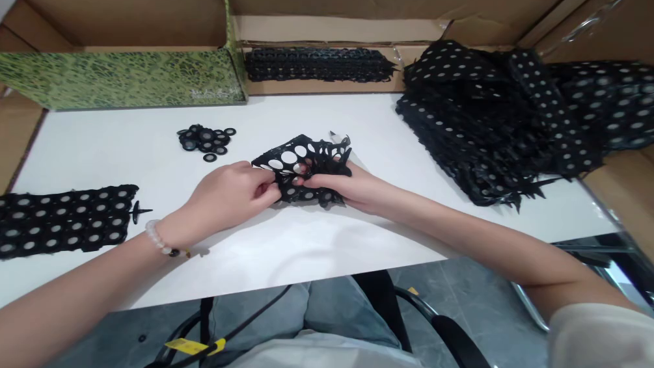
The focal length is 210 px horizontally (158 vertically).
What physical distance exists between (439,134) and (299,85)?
27.7cm

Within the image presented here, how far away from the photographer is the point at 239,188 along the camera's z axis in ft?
0.717

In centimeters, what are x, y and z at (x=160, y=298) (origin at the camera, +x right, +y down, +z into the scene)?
(-18.8, 17.3, 21.3)

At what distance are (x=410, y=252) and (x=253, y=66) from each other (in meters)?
0.508

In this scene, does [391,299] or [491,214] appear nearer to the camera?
[491,214]

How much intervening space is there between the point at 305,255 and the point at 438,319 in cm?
37.0

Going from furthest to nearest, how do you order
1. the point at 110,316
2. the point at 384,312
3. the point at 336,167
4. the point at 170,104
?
the point at 110,316 → the point at 384,312 → the point at 170,104 → the point at 336,167

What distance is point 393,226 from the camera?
11.60 inches

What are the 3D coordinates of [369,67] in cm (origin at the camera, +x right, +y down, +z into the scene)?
(8.4, -31.5, 45.3)

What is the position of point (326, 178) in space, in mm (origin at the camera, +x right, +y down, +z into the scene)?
(-2, -8, 236)

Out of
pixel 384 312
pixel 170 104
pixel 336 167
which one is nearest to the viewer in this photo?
pixel 336 167

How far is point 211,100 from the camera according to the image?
0.345 meters

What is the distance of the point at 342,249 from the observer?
10.66 inches

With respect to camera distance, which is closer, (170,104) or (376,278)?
(170,104)

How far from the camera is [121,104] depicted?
0.309 m

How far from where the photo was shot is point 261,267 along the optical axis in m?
0.244

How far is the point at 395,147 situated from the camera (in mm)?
375

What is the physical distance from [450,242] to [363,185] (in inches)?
5.79

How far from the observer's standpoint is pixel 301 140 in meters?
0.250

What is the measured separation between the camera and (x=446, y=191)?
1.125 ft

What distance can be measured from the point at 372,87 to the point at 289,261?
441mm

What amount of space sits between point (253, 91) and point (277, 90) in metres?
0.042
